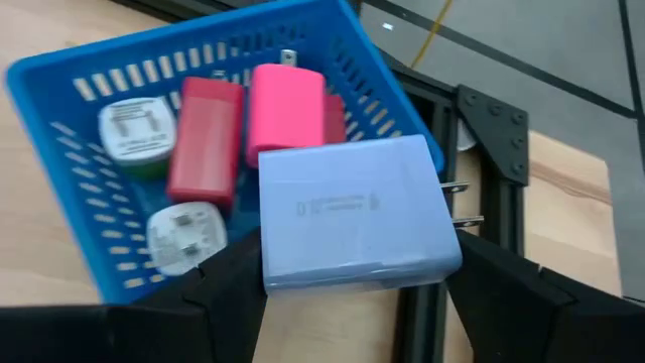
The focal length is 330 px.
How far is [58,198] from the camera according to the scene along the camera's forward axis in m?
0.110

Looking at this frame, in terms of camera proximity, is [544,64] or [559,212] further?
[544,64]

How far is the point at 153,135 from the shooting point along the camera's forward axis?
5.51 inches

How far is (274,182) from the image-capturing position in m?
0.091

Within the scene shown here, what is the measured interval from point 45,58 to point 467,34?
5.577ft

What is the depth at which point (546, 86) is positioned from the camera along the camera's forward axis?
155.2 cm

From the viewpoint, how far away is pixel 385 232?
0.084 m

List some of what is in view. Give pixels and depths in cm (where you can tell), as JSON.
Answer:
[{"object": "metal prongs", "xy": [465, 221]}, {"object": "light blue plug block", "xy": [348, 212], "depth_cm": 8.7}]

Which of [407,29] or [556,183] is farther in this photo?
[407,29]

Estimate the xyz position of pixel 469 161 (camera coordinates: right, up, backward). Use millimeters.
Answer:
(105, 16, -235)

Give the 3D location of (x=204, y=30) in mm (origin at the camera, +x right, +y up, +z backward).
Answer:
(-52, 66, -140)

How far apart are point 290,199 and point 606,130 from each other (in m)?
2.062

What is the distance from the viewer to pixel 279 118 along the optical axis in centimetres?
13.9

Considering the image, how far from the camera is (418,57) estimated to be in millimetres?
1325

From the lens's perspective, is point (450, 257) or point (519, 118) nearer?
point (450, 257)

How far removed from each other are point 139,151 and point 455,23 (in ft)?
5.504

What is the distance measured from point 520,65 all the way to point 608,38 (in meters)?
0.772

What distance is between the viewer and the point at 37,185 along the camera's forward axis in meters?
0.158
